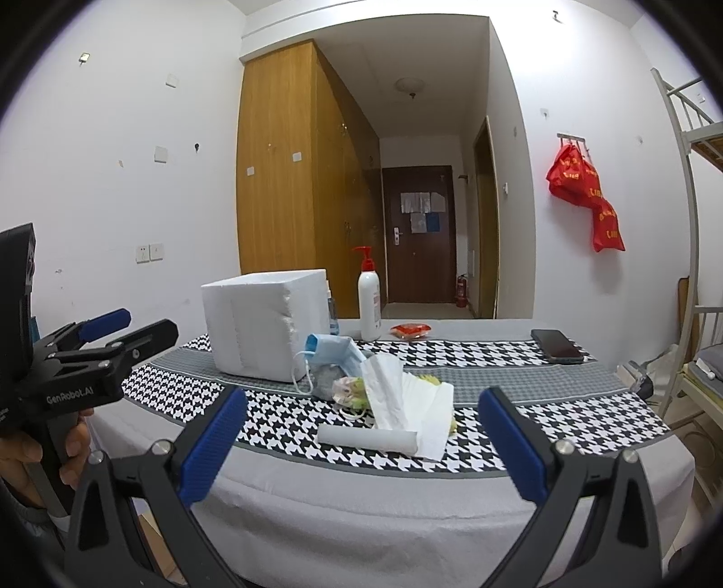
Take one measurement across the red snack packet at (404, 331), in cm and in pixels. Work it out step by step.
Real size ≈ 9.2 cm
Edge pixels: (389, 331), (429, 331)
Size in the image = 429 − 389 = 40 px
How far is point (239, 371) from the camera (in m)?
0.440
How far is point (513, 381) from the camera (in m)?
0.370
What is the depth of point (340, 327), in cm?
69.7
